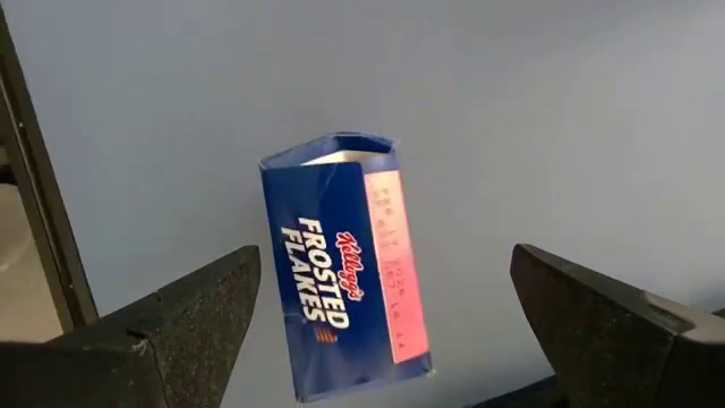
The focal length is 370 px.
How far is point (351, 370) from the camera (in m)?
0.109
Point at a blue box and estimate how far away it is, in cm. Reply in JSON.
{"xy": [331, 179], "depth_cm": 10.9}
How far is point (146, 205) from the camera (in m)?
0.220
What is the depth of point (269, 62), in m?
0.228
